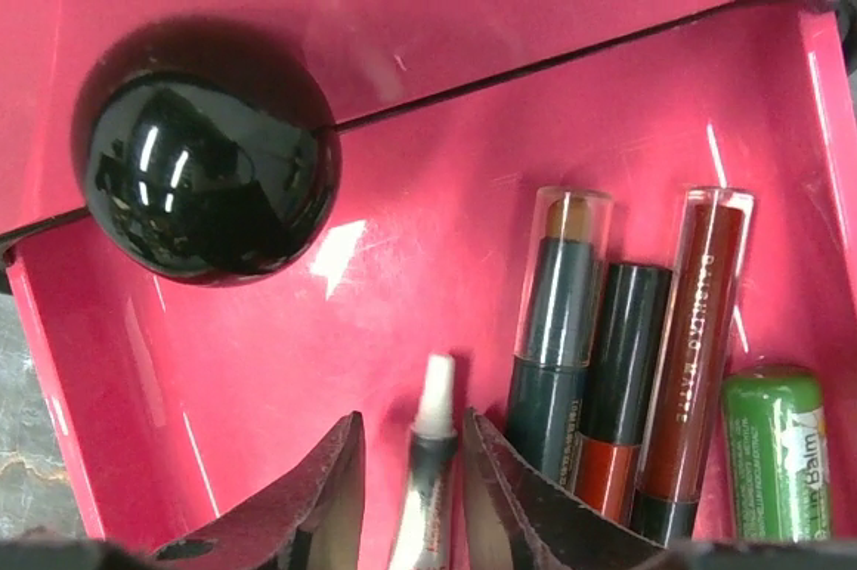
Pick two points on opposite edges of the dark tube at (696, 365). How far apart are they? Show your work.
Actual span: about 1.3 cm
Endpoints: (659, 359), (723, 371)
Span in the image = sqrt((723 - 659)^2 + (371 - 359)^2) = 65 px
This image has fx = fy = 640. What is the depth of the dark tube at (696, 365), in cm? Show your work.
Depth = focal length * actual span / span in the image = 640 * 1.3 / 65 = 12.8 cm
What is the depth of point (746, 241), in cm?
12.9
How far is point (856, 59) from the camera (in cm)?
11.3
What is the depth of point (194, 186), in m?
0.07
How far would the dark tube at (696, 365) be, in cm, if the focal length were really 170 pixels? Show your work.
Depth = focal length * actual span / span in the image = 170 * 1.3 / 65 = 3.4 cm
